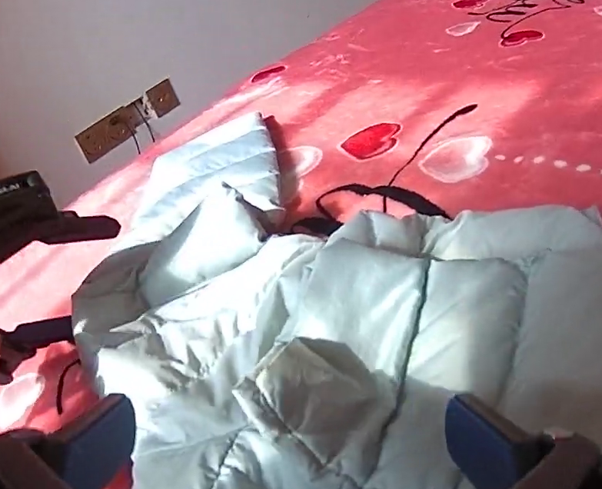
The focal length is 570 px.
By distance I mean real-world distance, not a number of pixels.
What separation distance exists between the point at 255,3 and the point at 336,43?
1119 millimetres

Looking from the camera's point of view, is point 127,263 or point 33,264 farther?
point 33,264

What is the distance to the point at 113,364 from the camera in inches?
10.46

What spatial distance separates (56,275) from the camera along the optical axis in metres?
0.46

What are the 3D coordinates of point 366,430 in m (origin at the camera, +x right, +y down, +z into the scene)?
(0.022, 0.062, 0.182)

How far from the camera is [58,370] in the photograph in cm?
34.5

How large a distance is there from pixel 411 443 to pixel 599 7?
1.888 ft

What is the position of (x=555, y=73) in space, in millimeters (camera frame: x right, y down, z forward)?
(214, -146, 436)

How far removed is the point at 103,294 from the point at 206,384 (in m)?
0.12

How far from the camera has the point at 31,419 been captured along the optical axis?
1.023 ft

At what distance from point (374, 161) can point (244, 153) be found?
126mm

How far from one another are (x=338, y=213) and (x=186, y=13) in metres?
1.39

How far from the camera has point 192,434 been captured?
22.2cm

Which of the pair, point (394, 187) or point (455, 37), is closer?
point (394, 187)

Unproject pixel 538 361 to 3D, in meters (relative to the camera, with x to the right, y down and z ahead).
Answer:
(0.079, 0.038, 0.176)

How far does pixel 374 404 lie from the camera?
0.621 ft

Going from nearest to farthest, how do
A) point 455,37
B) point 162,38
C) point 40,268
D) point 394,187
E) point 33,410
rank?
point 33,410 < point 394,187 < point 40,268 < point 455,37 < point 162,38

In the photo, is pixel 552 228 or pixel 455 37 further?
pixel 455 37

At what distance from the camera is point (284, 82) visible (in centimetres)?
64.4

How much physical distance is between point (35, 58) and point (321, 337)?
1.35 meters

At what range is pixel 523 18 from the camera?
57.5cm

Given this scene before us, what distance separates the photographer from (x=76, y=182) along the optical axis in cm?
142.2

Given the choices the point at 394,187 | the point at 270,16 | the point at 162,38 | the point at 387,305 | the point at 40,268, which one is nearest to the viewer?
the point at 387,305
